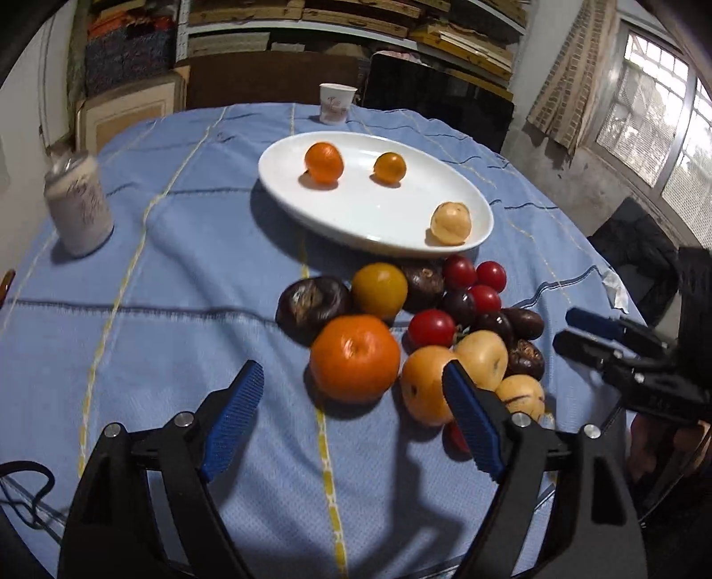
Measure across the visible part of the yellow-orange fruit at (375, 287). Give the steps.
Actual span ≈ 3.7 cm
Edge pixels: (353, 277), (405, 301)
Span in pixels = √((405 − 353)² + (301 − 277)²) = 57 px
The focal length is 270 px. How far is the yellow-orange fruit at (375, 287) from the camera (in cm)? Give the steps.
Depth = focal length × actual span ÷ span in pixels = 270 × 3.7 ÷ 57 = 17.5 cm
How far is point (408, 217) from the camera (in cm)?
26.9
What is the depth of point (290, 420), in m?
0.131
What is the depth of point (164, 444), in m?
0.057
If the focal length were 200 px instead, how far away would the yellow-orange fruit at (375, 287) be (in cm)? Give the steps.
Depth = focal length × actual span ÷ span in pixels = 200 × 3.7 ÷ 57 = 13.0 cm
